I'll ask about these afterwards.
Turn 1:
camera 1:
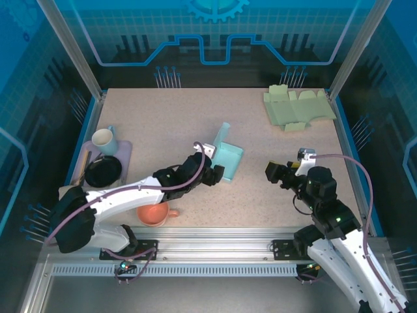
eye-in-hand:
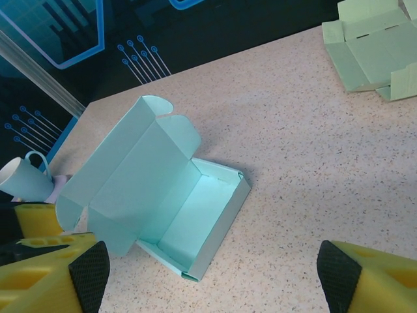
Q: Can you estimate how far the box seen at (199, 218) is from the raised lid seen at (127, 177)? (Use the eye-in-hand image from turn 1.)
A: 13.1 centimeters.
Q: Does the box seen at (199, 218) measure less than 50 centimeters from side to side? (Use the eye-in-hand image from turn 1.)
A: Yes.
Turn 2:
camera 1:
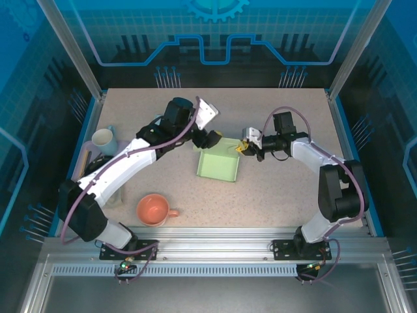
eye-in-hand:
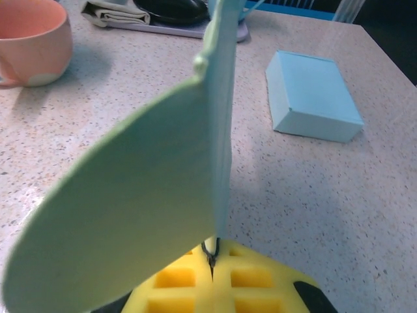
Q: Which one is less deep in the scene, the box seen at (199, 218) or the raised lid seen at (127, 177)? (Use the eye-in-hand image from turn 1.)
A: The raised lid.
